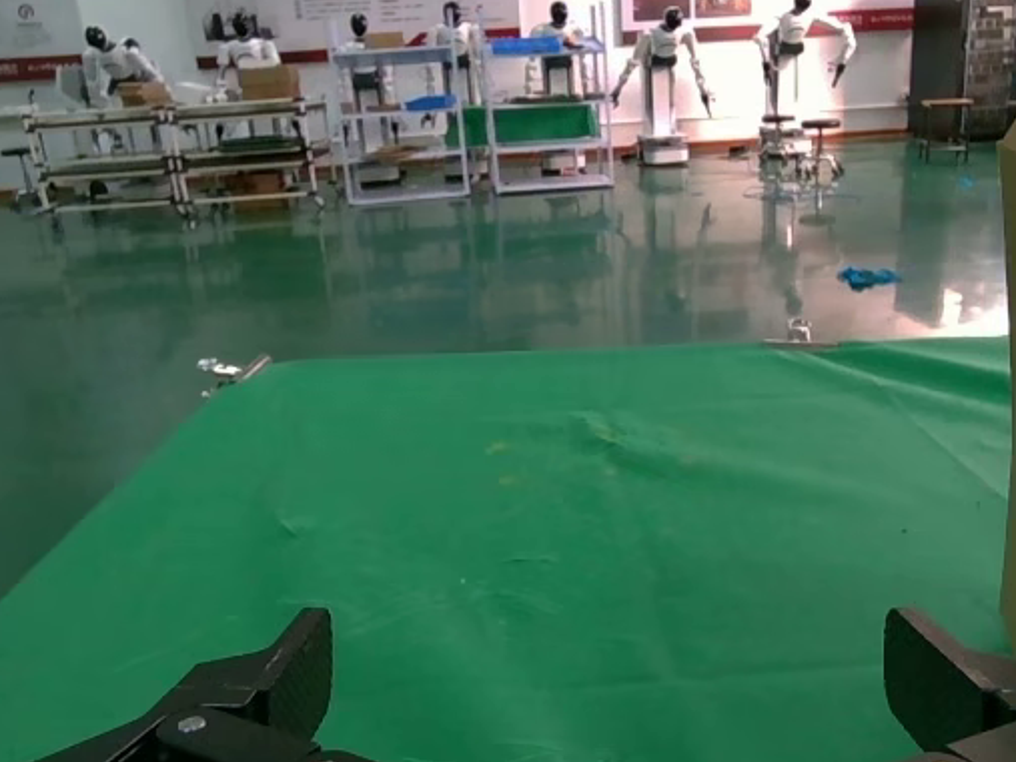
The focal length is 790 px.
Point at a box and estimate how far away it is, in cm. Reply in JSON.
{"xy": [263, 83], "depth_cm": 517.3}
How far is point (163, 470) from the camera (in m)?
0.659
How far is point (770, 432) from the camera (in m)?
0.669
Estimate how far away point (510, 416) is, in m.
0.723
